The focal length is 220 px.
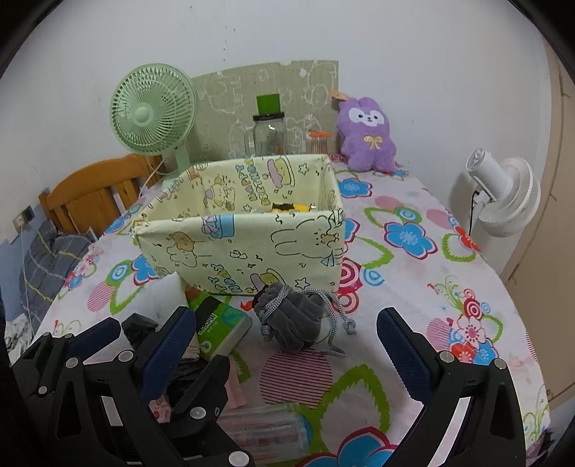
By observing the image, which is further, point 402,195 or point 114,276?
point 402,195

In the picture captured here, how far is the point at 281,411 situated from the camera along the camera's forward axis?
0.116m

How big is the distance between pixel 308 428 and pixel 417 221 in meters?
0.317

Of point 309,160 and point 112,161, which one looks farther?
point 112,161

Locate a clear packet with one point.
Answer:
(266, 428)

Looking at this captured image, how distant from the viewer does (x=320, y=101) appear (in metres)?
0.504

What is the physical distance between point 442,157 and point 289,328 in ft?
2.437

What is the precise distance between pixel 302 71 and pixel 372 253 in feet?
1.684

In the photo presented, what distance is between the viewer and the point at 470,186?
1.974 ft

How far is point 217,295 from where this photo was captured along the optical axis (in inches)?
8.92

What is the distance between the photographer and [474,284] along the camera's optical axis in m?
0.196

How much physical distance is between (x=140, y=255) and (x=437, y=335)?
0.405m

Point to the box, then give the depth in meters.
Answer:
(252, 248), 0.177 meters

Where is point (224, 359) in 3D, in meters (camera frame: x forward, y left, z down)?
(0.111, 0.035, 0.064)

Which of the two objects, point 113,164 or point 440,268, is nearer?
point 440,268

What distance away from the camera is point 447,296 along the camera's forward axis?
19.2 cm

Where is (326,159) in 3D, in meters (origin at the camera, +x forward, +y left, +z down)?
(0.256, -0.050, -0.107)

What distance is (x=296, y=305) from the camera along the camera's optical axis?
17.4 cm

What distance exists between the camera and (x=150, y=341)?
2.94 inches

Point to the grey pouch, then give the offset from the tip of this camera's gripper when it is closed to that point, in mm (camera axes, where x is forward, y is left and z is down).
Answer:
(290, 320), offset (39, -3, 22)
